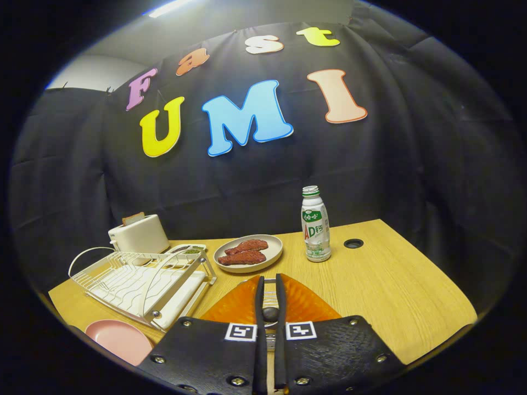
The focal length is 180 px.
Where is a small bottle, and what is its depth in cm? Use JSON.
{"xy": [315, 225], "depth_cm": 37.5}
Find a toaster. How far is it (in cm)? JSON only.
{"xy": [139, 233], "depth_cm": 51.2}
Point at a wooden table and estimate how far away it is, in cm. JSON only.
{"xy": [398, 296], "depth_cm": 20.4}
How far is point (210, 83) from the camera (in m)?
0.60
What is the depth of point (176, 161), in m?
0.70
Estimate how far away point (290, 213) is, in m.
0.65
